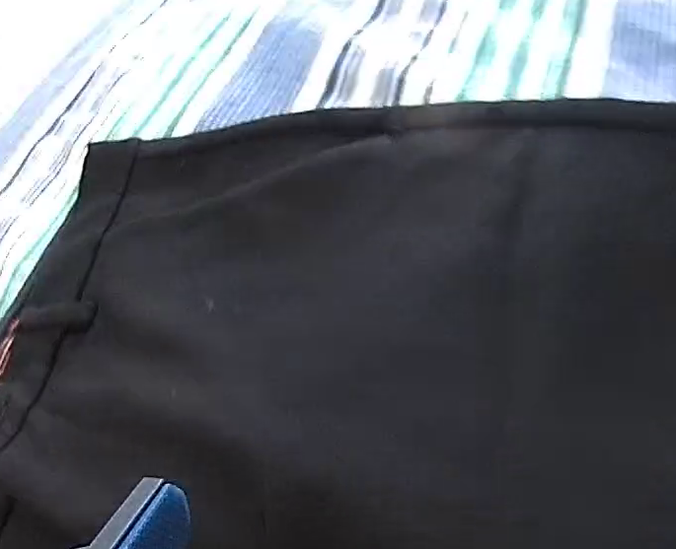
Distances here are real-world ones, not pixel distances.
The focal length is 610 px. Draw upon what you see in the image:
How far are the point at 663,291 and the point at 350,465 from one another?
0.105 m

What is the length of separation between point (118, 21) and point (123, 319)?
369 millimetres

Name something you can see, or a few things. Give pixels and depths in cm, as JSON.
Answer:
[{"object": "striped bed cover", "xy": [641, 4], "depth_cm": 28.5}]

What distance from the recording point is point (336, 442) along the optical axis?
165 millimetres

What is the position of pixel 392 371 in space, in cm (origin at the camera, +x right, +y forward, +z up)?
(1.6, 17.6, -2.8)

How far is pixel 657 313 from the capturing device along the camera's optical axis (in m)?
0.160

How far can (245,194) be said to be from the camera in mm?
252

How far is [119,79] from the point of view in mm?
411

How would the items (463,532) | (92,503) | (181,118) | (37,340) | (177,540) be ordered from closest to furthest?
(177,540) < (463,532) < (92,503) < (37,340) < (181,118)

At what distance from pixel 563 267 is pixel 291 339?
8.9 cm

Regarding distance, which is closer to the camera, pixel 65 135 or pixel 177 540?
pixel 177 540

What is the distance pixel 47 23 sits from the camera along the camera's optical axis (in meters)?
1.680

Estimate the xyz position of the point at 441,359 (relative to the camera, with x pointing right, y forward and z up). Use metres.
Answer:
(0.030, 0.173, -0.025)

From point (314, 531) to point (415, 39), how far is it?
0.865 ft

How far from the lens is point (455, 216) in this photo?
0.676 feet

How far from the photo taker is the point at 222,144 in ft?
0.918

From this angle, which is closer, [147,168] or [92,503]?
[92,503]

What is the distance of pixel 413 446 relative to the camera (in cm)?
15.7
